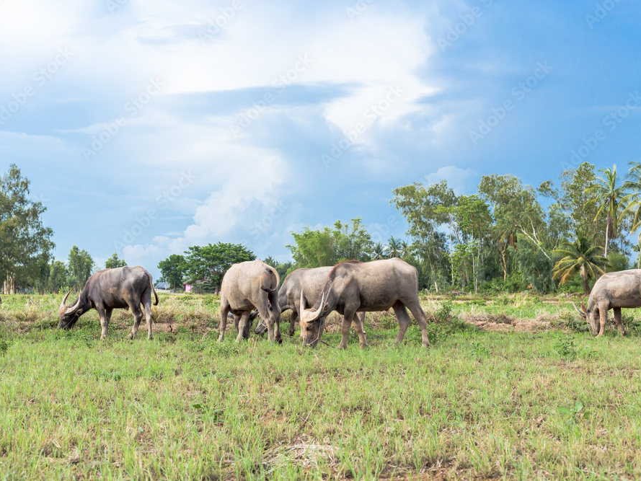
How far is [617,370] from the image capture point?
752 cm

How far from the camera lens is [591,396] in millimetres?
5739

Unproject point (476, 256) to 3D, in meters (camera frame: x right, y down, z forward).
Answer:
(20.38, 2.08, 62.83)

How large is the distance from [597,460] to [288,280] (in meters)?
9.42

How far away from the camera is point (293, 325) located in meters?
12.8

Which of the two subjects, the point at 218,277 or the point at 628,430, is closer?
the point at 628,430

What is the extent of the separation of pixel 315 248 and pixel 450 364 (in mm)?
65438

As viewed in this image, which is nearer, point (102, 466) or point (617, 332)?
point (102, 466)

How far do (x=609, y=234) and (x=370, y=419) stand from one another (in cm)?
5803

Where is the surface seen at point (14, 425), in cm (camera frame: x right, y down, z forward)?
(-310, 188, 481)

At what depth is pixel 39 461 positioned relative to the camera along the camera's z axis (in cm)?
401

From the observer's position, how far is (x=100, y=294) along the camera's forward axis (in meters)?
12.6

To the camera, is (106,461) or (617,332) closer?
(106,461)

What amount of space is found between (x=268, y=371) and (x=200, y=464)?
330cm

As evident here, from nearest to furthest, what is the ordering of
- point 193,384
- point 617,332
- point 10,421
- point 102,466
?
point 102,466 < point 10,421 < point 193,384 < point 617,332

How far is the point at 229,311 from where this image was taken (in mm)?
11949

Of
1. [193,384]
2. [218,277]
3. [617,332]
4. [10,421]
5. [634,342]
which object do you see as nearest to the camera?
[10,421]

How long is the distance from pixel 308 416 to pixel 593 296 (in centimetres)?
1120

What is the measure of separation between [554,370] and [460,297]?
35.3 metres

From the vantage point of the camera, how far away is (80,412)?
521 centimetres

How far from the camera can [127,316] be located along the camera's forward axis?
50.0 ft

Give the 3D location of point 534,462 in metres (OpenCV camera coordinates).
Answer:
(1.77, 1.84, 4.00)

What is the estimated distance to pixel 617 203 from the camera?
160ft
